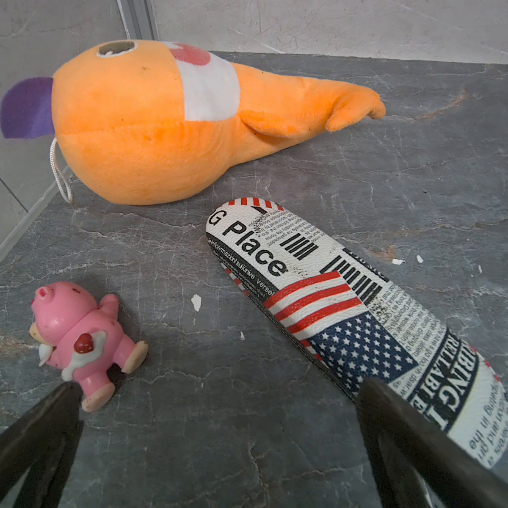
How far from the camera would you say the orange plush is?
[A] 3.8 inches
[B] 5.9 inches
B
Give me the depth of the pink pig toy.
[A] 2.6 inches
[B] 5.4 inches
B
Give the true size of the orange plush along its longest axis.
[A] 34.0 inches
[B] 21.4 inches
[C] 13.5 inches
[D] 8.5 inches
D
